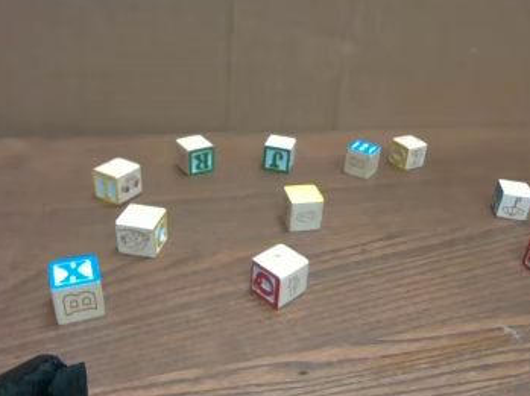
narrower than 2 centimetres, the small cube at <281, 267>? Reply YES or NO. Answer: NO
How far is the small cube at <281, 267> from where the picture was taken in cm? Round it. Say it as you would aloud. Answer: thirty-five centimetres
